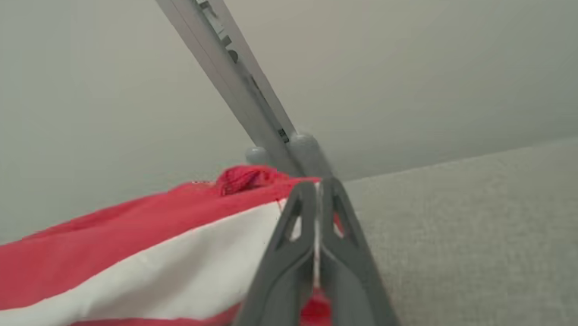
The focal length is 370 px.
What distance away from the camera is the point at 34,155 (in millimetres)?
728

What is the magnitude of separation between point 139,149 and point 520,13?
0.58 meters

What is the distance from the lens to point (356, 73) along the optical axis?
0.46 m

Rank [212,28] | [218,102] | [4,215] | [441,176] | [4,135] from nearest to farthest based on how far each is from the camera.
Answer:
[441,176]
[212,28]
[218,102]
[4,135]
[4,215]

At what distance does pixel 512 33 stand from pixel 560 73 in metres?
0.07

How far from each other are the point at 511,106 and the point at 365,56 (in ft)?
0.61

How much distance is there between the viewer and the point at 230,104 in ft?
1.75

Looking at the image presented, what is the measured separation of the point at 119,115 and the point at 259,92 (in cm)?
24.2

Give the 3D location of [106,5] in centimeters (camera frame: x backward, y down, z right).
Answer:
(-47.1, -19.5, -22.7)

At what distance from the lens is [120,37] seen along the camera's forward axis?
19.66 inches

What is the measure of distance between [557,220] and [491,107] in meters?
0.32

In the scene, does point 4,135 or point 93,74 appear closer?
point 93,74

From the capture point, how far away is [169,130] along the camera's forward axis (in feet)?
1.95

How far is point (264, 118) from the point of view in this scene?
54.0cm

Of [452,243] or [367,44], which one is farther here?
[367,44]

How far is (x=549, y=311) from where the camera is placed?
13.2 centimetres

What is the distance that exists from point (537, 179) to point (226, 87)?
0.41 m

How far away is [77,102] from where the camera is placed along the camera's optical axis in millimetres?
602

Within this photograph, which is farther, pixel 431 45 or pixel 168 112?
pixel 168 112

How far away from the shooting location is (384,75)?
44.9 centimetres

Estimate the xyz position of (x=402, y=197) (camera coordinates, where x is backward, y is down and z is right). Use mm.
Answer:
(-218, 21, 67)

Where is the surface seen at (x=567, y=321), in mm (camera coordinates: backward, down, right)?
(-127, 57, 100)

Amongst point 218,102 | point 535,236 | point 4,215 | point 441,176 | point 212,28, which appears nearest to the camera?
point 535,236
